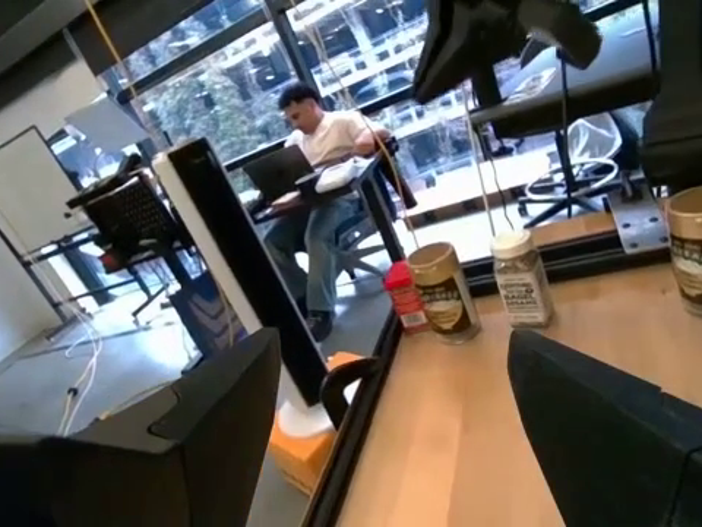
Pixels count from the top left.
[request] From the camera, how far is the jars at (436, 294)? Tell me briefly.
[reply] About 0.55 m from the camera.
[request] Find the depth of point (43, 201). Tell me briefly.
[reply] 3.50 m or so.
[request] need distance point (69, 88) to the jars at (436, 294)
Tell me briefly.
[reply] Around 4.04 m, point to point.
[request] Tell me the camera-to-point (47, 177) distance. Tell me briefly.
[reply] That's 3.44 m.
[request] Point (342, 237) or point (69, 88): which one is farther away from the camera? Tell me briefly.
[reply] My answer is point (69, 88).
